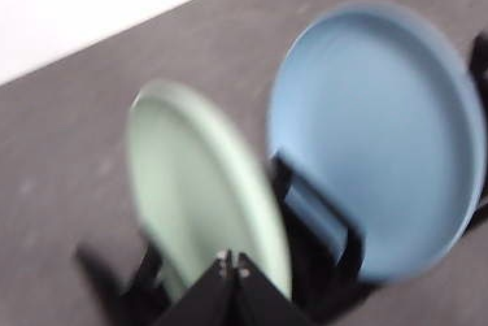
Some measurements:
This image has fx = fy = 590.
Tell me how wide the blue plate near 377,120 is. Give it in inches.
7.2 inches.
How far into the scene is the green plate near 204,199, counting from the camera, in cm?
41.6 centimeters.
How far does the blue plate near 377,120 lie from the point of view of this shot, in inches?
16.6 inches.
